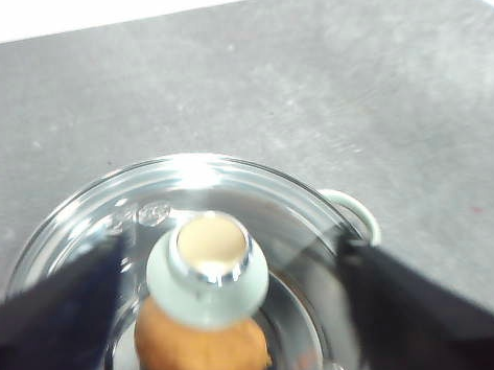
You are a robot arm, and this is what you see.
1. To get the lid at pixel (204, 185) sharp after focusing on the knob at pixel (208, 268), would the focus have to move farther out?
yes
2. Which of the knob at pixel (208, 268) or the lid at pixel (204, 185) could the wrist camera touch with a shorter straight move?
the knob
